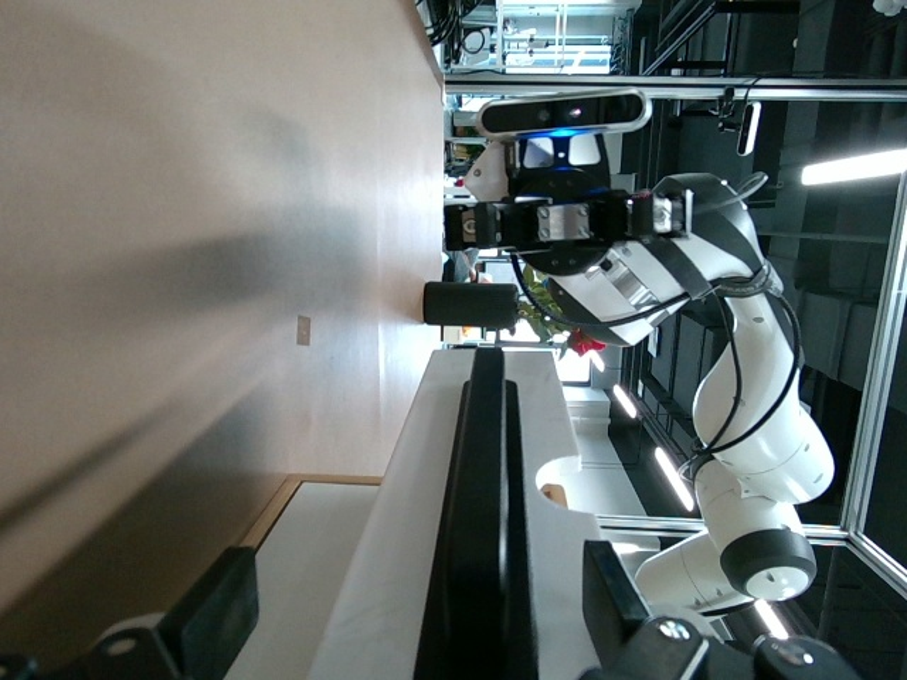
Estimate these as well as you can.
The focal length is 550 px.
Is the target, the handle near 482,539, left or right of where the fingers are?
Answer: right
